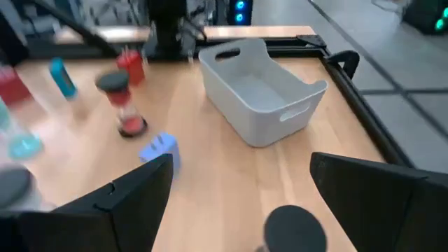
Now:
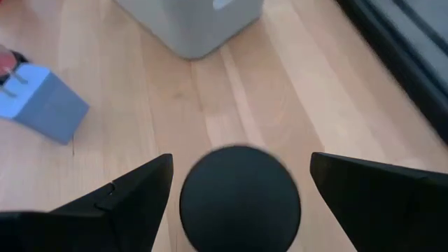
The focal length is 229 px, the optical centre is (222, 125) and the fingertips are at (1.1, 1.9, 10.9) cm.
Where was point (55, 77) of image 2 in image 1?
[176, 143]
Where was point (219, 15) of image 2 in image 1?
[280, 124]
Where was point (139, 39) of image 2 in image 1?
[220, 125]
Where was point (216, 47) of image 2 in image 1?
[273, 142]
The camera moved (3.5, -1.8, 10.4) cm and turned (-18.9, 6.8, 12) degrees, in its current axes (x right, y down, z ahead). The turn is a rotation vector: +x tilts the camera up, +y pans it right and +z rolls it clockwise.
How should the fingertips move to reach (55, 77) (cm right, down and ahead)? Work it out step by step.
Same point in image 1: (176, 143)
Lens distortion: small
Without the rotation = (176, 143) rotated by (18.9, -6.8, -12) degrees = (142, 79)
Shift in x = 142 - 55 = 87 px
Pixels from centre = 142 - 222 = -80 px
Depth = (focal length * move right - pixels from centre * move ahead) / shift = (229 * 3.5 - (-80) * 10.4) / 87 = (801.5 - (-832)) / 87 = 1633.5 / 87 = 18.8 cm
Right of the camera: about -14.0 cm
Down from the camera: about -4.0 cm
Offset = (right, down, depth) - fingertips = (-14.0, -4.0, 18.8) - (1.1, 1.9, 10.9) = (-15.1, -5.9, 7.9) cm
If I closed now, would that point be between the fingertips? no
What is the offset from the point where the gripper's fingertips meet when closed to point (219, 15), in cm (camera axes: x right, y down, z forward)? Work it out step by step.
Same point in image 1: (280, 124)
Lens distortion: small
Without the rotation = (280, 124) rotated by (18.9, -6.8, -12) degrees = (245, 37)
Shift in x = 245 - 219 = 26 px
Pixels from centre = 245 - 222 = 23 px
Depth = (focal length * move right - pixels from centre * move ahead) / shift = (229 * 3.5 - 23 * 10.4) / 26 = (801.5 - 239.2) / 26 = 562.3 / 26 = 21.6 cm
Right of the camera = (x - centre x) * depth / focal length = (219 - 222) * 21.6 / 229 = -0.3 cm
Down from the camera = (y - centre y) * depth / focal length = (15 - 125) * 21.6 / 229 = -10.4 cm
Offset = (right, down, depth) - fingertips = (-0.3, -10.4, 21.6) - (1.1, 1.9, 10.9) = (-1.4, -12.3, 10.7) cm
If I closed now, would that point be between the fingertips? no
